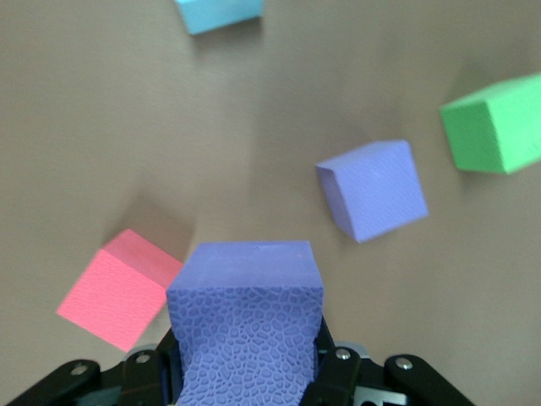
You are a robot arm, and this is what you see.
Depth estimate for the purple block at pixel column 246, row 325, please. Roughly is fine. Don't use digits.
thirteen centimetres
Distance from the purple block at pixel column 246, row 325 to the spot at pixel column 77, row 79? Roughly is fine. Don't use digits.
twenty-five centimetres
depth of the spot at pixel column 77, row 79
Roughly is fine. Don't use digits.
twenty-six centimetres
